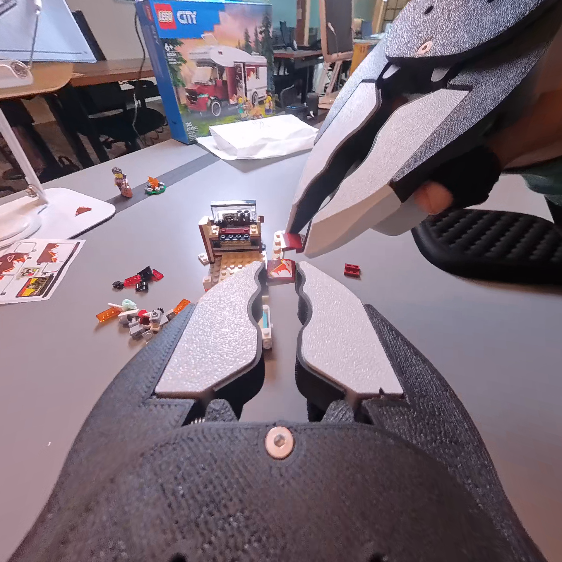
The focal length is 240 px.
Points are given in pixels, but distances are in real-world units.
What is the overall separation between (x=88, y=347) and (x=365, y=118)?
266 millimetres

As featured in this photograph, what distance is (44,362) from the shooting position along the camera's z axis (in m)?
0.194

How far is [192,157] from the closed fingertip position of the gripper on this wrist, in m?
0.476

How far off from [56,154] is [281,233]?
8.828 ft

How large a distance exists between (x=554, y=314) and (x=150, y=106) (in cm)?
298.6

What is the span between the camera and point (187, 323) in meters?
0.085

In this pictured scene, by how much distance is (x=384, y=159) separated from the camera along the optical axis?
10.6cm

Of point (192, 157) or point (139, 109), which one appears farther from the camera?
point (139, 109)

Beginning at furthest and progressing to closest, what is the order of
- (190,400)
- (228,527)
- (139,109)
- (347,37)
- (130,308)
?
(139,109), (347,37), (130,308), (190,400), (228,527)

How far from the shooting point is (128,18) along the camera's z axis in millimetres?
3343

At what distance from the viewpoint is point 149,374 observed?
0.221 ft

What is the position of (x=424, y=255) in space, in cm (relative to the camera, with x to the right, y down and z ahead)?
(17.5, -3.1, 28.7)

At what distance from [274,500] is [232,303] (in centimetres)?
6.3

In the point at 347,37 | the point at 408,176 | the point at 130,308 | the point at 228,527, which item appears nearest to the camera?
the point at 228,527

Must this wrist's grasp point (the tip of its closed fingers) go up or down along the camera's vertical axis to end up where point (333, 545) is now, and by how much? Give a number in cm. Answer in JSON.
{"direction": "down", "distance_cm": 5.1}

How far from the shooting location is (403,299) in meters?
0.243

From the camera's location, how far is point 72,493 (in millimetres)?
45

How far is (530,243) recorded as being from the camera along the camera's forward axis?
27.4cm

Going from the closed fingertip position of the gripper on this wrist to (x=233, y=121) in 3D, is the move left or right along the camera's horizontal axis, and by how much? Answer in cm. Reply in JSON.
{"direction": "left", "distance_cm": 11.9}

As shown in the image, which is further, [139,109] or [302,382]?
[139,109]

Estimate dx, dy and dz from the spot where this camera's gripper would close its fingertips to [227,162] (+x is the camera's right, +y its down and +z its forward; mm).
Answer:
(-109, -233, 340)

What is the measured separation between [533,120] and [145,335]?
275mm

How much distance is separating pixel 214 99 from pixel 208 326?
25.12 inches

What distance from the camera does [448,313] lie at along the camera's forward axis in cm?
23.2

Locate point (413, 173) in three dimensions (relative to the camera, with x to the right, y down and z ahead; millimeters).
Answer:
(54, -44, 97)

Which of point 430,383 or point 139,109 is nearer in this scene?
point 430,383

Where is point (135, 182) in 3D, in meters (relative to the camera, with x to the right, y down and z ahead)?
(-0.260, -0.176, 0.421)
